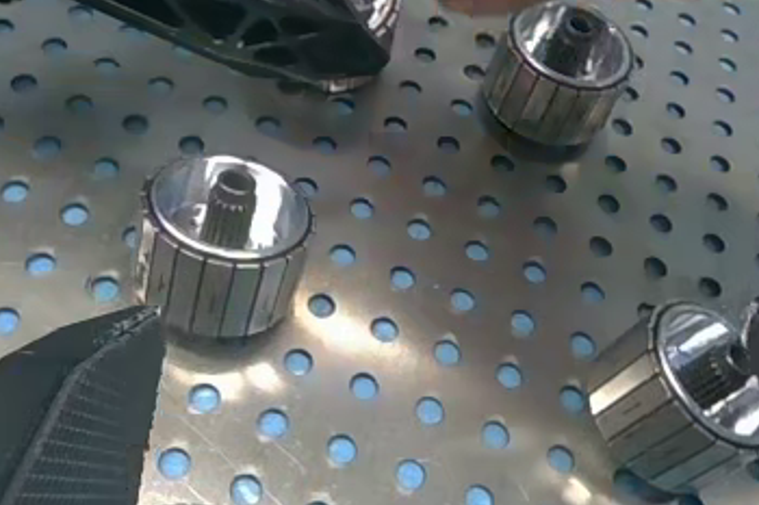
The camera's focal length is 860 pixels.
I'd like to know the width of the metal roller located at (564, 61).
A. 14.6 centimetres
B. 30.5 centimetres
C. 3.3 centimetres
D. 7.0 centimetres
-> C. 3.3 centimetres
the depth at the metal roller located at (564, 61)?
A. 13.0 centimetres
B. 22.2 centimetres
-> B. 22.2 centimetres
